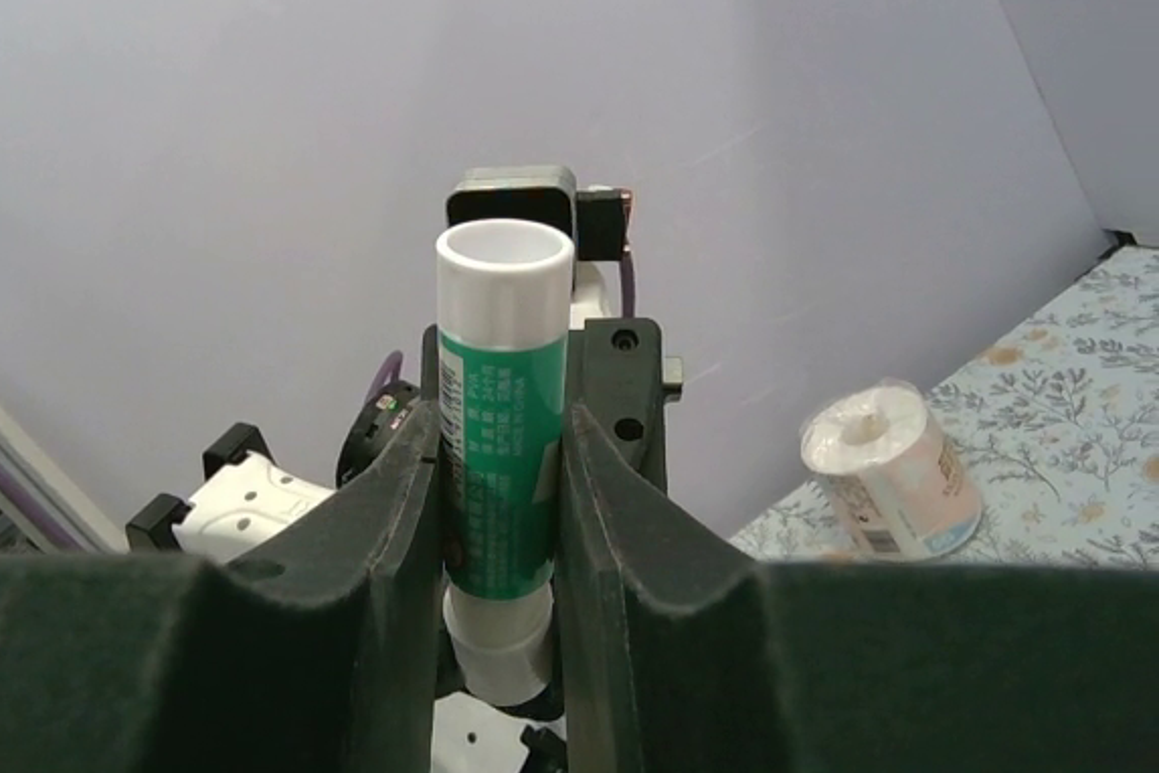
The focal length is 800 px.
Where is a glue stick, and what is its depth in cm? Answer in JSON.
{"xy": [504, 270], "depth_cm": 10.3}
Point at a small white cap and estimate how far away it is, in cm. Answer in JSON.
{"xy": [500, 636], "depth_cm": 13.1}
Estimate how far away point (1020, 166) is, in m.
0.840
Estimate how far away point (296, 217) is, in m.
0.723
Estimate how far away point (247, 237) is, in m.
0.719
